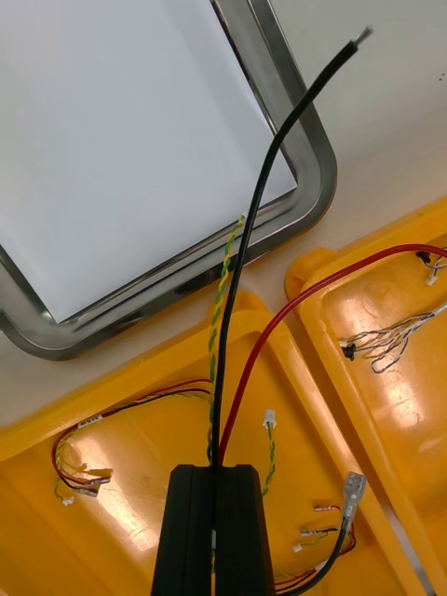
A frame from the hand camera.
### Work out whether the point at (299,51) or the point at (91,424) is the more distant one.
the point at (91,424)

### Which lies at a shorter distance from the camera: the point at (365,415) or the point at (66,529)?
the point at (365,415)

### What is the distance between the camera and the point at (237,348)?
about 30.4 cm

### I want to know how far the point at (50,519) is from the camera.
about 34.5 cm

### The point at (277,178) is how far from the camera?
about 26.3 cm

